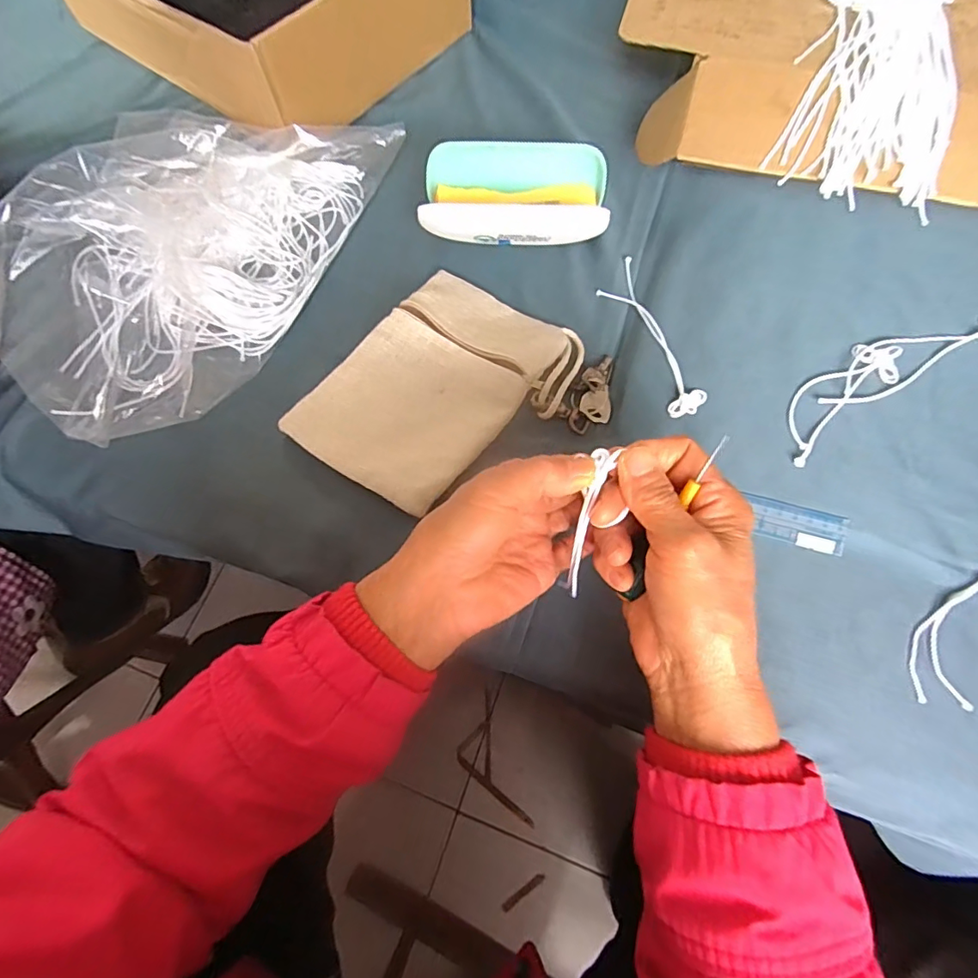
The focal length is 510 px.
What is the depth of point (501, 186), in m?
0.423
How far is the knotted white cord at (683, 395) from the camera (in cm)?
41.3
